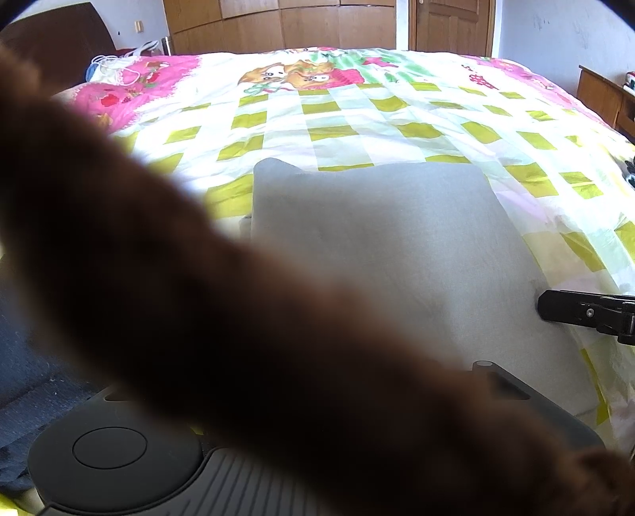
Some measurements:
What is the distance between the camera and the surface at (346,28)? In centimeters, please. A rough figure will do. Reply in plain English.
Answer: Somewhere near 161 cm.
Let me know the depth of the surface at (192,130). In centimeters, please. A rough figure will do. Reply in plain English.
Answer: Roughly 41 cm.
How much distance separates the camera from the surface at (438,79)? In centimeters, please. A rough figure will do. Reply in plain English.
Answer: It's about 52 cm away.
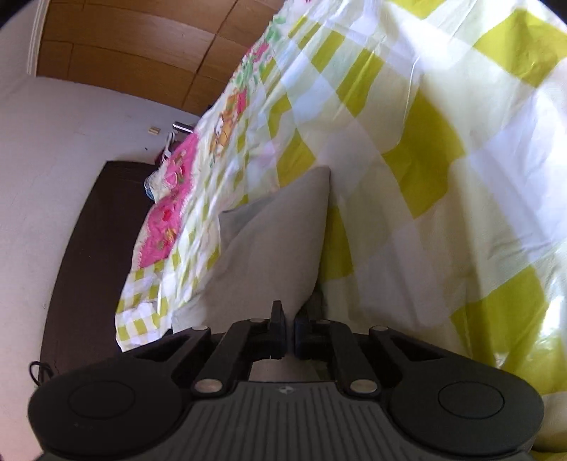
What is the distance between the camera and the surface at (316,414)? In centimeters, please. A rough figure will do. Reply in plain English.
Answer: Somewhere near 5 cm.
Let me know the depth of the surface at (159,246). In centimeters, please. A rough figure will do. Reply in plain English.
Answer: Roughly 97 cm.
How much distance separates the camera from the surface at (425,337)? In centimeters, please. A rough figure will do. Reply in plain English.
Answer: It's about 11 cm away.
